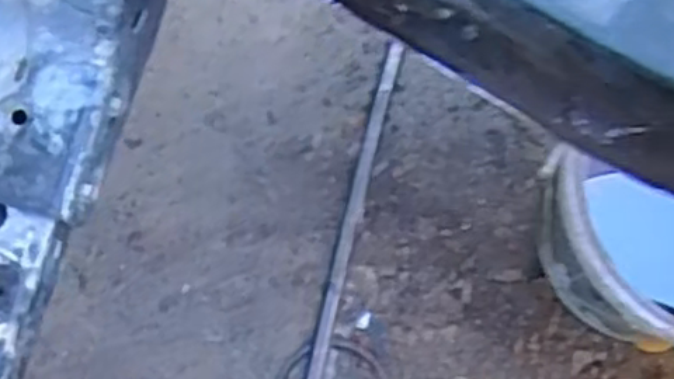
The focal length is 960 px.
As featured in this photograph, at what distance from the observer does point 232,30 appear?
1092mm

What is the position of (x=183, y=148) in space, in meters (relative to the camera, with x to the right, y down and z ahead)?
(-0.165, -0.045, 1.058)

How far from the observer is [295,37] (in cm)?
107.3

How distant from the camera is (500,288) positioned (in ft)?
3.292

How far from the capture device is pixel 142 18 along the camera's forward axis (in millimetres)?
690

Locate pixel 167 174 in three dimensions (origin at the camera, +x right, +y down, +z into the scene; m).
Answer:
(-0.181, -0.016, 1.053)

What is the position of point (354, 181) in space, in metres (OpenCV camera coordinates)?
(0.019, -0.008, 1.041)

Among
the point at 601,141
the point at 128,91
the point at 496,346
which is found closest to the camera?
the point at 601,141

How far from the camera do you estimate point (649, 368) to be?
99.3 cm

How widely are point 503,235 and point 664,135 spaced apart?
1.381 ft

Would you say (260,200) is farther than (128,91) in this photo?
Yes

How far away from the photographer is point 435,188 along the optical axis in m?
1.038

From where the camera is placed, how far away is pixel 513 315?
3.263 feet

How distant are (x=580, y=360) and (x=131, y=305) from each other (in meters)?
0.474

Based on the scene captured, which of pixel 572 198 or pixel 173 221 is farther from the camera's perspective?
pixel 173 221

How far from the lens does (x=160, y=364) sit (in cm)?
101.2

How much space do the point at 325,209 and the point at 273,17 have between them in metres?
0.229

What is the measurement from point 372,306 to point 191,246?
0.202 meters

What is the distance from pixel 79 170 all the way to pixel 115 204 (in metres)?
0.391

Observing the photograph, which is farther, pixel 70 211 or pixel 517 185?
pixel 517 185

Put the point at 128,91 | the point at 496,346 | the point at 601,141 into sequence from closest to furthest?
the point at 601,141 < the point at 128,91 < the point at 496,346

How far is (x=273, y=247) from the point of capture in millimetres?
1030

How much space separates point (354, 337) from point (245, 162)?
223mm
